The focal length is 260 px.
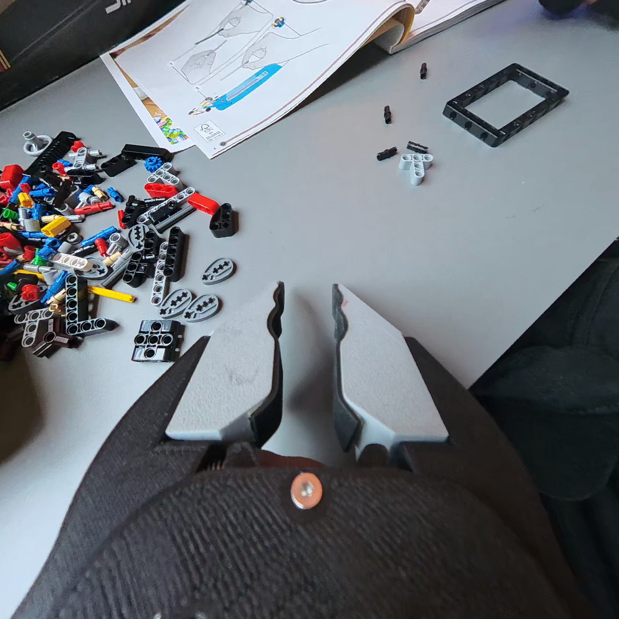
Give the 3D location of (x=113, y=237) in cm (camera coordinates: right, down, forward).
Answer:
(-13.5, -5.0, 17.9)

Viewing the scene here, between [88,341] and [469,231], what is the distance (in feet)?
0.848

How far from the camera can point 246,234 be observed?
0.609 ft

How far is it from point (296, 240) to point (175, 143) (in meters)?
0.145

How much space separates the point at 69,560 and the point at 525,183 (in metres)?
0.285

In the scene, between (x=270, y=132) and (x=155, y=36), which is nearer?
(x=270, y=132)

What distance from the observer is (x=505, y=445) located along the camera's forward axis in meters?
0.061

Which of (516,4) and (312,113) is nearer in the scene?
(312,113)

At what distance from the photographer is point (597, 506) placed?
0.150 metres

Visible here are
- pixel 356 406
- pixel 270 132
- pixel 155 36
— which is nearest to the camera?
pixel 356 406

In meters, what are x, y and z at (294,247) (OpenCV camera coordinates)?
(-0.010, -0.043, 0.180)

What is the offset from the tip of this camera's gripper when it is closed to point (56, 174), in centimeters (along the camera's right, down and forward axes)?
(-20.3, -9.3, 5.6)

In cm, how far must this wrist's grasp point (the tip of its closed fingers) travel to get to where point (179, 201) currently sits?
12.4

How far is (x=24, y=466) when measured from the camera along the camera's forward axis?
13.7 centimetres

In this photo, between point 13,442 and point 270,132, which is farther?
point 270,132

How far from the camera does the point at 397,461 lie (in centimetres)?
6.4

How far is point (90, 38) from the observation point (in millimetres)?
261

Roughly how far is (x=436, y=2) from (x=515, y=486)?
1.424 ft

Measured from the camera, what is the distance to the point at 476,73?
0.241m

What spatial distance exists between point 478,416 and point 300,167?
0.205 meters

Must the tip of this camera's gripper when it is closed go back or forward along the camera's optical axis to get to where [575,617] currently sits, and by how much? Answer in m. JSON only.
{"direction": "back", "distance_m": 0.113}

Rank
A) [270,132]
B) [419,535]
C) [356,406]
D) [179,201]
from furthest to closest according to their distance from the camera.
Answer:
[270,132] → [179,201] → [356,406] → [419,535]

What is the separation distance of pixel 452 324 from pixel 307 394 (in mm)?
97

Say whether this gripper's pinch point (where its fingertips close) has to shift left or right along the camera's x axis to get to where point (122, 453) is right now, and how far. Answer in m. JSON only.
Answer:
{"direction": "left", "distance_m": 0.043}

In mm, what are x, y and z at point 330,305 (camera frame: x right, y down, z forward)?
(13, -3, 164)

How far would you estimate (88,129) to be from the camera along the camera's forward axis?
23.2cm

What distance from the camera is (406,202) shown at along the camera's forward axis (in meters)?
0.191
